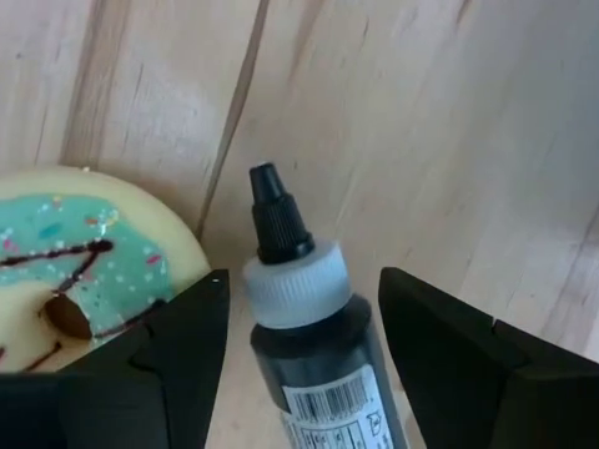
I'd like the distance from the camera to the point at <107, 221>.
In this image, the depth of the point at <107, 221> is roughly 91 millimeters.

I'd like the distance from the camera to the point at <214, 301>.
In this image, the depth of the point at <214, 301> is roughly 84 millimeters.

I'd like the distance from the camera to the point at <157, 361>.
In this image, the depth of the point at <157, 361> is roughly 60 millimeters.

